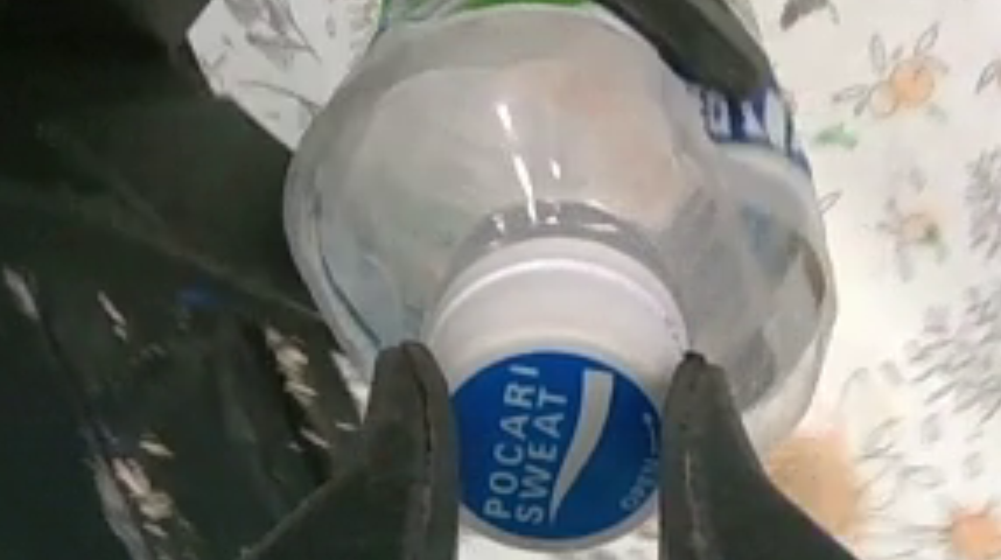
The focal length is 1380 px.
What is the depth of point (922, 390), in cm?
39.8
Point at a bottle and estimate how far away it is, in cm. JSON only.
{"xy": [512, 197], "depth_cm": 16.1}
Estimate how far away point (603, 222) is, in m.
0.156
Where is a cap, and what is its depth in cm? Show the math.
Location: (561, 341)
Endpoints: (534, 241), (602, 541)
Size in the image = sqrt((602 - 534)**2 + (541 - 241)**2) = 308 px
Physical size ~ 3.3 cm
Depth = focal length * physical size / size in the image = 1380 * 3.3 / 308 = 14.8 cm
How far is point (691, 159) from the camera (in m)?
0.169
